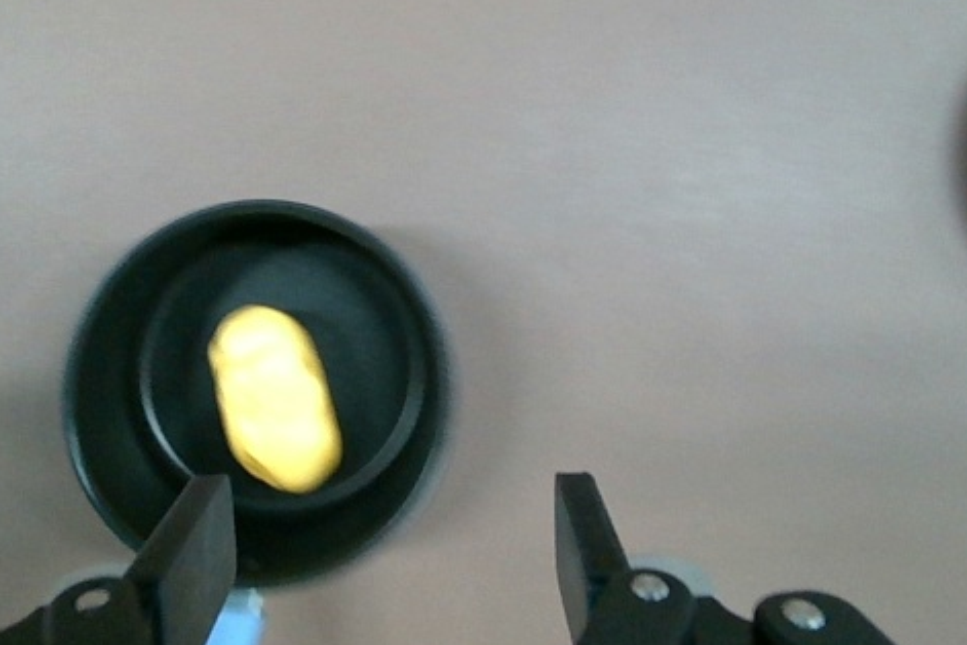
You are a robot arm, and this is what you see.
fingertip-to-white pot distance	can't see any white pot
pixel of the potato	(276,397)
